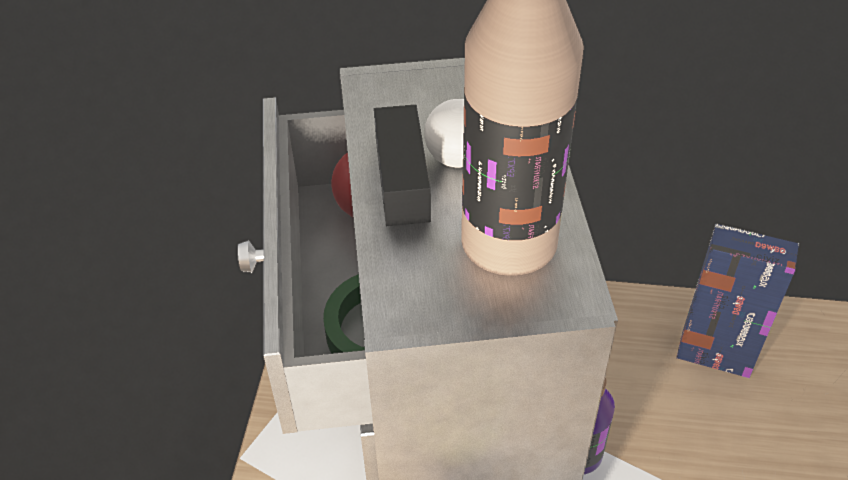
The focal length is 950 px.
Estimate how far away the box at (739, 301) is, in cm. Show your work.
True size ≈ 8.7 cm
Edge pixels: (696, 288), (776, 312)
Size in pixels = sqrt((776 - 696)^2 + (312 - 288)^2) = 84 px
Distance = focal length * true size / size in pixels = 950 * 8.7 / 84 = 98.4 cm
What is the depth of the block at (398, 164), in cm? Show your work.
True size ≈ 3.7 cm
Edge pixels: (379, 167), (425, 162)
Size in pixels = sqrt((425 - 379)^2 + (167 - 162)^2) = 46 px
Distance = focal length * true size / size in pixels = 950 * 3.7 / 46 = 76.4 cm
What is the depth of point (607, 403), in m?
0.969
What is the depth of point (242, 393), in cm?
193.5
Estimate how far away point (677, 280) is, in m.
2.116
